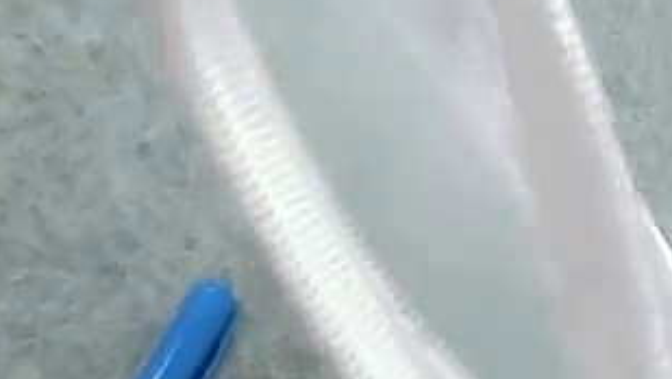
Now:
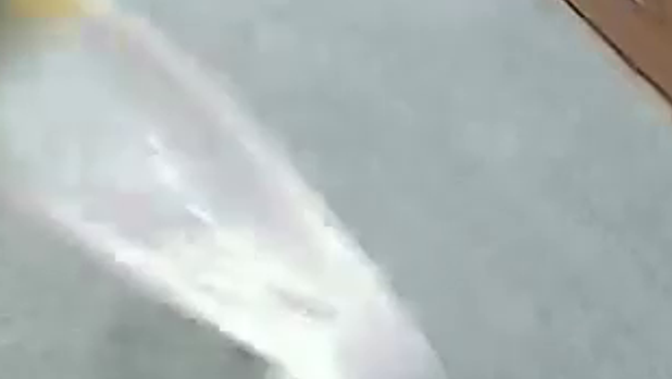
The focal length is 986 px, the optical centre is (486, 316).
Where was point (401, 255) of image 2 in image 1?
[614, 50]
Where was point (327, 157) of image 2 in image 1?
out of view
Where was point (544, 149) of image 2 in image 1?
out of view
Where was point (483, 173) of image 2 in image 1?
out of view
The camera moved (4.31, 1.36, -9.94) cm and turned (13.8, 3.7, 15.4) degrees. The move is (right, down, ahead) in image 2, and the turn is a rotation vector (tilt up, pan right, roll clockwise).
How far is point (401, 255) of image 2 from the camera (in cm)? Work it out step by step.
Same point in image 1: (614, 50)
Lens distortion: small
Corrected for the turn = (614, 50) rotated by (-13.8, -3.7, -15.4) degrees = (506, 277)
Shift in x = 506 − 401 = 105 px
Pixels from centre = 506 − 486 = 20 px
Depth = (focal length × move right − pixels from centre × move ahead) / shift = (986 × 4.31 − 20 × (-9.94)) / 105 = (4249.66 − (-198.8)) / 105 = 4448.46 / 105 = 42.4 cm
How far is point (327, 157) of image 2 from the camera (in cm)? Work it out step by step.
Same point in image 1: out of view, so can't triangulate
Estimated depth ≈ 43.4 cm
